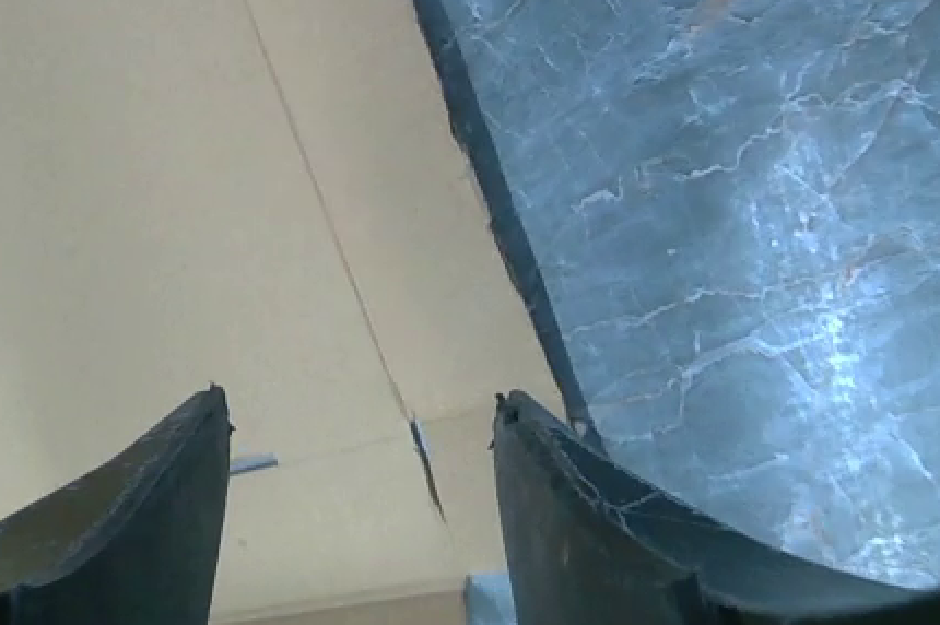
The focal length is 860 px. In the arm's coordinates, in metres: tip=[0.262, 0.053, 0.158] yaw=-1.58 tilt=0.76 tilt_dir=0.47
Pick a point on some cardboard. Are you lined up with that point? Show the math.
Cardboard: pixel (71, 143)
Going straight down, the gripper lands at: (538, 272)
Error right in the image ≈ -0.188 m
Error up in the image ≈ 0.039 m
Image right, in the arm's axes = (cos(yaw), sin(yaw)) = (cos(-1.58), sin(-1.58)) = (-0.009, -1.000)
Image up, in the arm's axes = (-sin(yaw), cos(yaw)) = (1.000, -0.009)
Move = error right × image right + error up × image up = -0.188 × (-0.009, -1.000) + 0.039 × (1.000, -0.009) = (0.041, 0.188) m
New position = tip + move = (0.262, 0.053) + (0.041, 0.188) = (0.303, 0.241) m
Length of the move = √(0.041² + 0.188²) = 0.192 m
Lined up (within 0.02 m)? 0.192 ≥ 0.02, so no
